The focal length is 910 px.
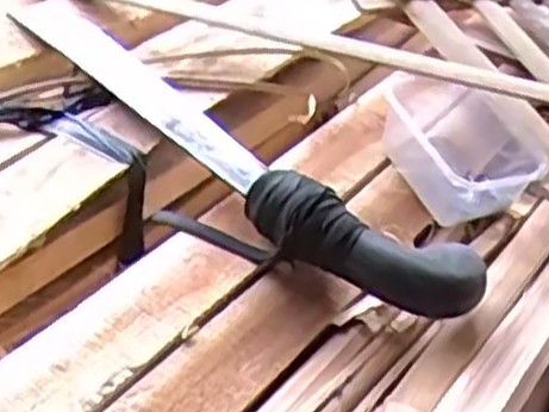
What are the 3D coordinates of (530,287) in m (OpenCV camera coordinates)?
(0.151, 0.048, 0.528)

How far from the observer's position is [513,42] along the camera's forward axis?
0.723 m

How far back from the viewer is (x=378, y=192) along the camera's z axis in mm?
581

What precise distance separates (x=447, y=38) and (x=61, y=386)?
406 mm

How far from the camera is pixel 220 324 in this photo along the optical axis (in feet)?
1.598

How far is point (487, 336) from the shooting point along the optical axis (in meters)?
0.492

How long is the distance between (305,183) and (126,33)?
0.865 ft

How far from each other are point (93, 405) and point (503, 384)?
210 mm

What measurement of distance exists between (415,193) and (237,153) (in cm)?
12.1

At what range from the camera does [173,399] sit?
0.453 m

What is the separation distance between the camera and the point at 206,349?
47.6cm

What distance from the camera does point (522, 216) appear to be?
60.0cm

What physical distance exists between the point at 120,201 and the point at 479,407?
0.831ft

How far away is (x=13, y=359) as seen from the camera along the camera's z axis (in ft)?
1.473

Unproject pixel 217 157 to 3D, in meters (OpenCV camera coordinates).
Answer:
(-0.034, -0.029, 0.552)

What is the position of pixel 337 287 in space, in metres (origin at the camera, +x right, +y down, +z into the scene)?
(0.036, 0.047, 0.520)

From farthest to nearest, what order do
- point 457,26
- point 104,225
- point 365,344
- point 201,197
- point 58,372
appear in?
1. point 457,26
2. point 201,197
3. point 104,225
4. point 365,344
5. point 58,372

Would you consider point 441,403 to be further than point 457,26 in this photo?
No

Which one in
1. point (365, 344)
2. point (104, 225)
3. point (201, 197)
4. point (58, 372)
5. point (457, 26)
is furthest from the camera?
point (457, 26)

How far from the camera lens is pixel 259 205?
521 millimetres

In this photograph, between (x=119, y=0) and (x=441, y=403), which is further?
(x=119, y=0)

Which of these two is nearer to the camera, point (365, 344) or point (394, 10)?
point (365, 344)

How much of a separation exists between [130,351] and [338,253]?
0.402ft
